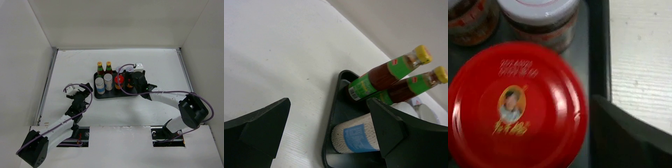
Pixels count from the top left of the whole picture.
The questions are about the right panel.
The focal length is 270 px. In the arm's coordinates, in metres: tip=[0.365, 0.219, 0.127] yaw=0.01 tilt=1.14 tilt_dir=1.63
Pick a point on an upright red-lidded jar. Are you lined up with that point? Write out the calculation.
Upright red-lidded jar: at (515, 114)
Spot straight below the gripper: (522, 103)
Error right in the picture ≈ 0.002 m
Error up in the picture ≈ -0.011 m
Picture right, in the arm's axes = (cos(yaw), sin(yaw)) = (cos(0.01), sin(0.01)) = (1.000, 0.010)
Picture up, in the arm's axes = (-sin(yaw), cos(yaw)) = (-0.010, 1.000)
Move = error right * picture right + error up * picture up = 0.002 * (1.000, 0.010) + (-0.011) * (-0.010, 1.000) = (0.002, -0.011) m
New position = tip + move = (0.365, 0.219) + (0.002, -0.011) = (0.367, 0.208) m
Length of the move = sqrt(0.002^2 + (-0.011)^2) = 0.011 m
Lined up (within 0.02 m)? 0.011 < 0.02, so yes
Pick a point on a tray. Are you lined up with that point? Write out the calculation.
Tray: at (603, 38)
Spot straight below the gripper: (522, 103)
Error right in the picture ≈ 0.061 m
Error up in the picture ≈ 0.066 m
Picture right, in the arm's axes = (cos(yaw), sin(yaw)) = (cos(0.01), sin(0.01)) = (1.000, 0.010)
Picture up, in the arm's axes = (-sin(yaw), cos(yaw)) = (-0.010, 1.000)
Move = error right * picture right + error up * picture up = 0.061 * (1.000, 0.010) + 0.066 * (-0.010, 1.000) = (0.060, 0.067) m
New position = tip + move = (0.365, 0.219) + (0.060, 0.067) = (0.425, 0.286) m
Length of the move = sqrt(0.060^2 + 0.067^2) = 0.090 m
Lined up (within 0.02 m)? 0.090 >= 0.02, so no
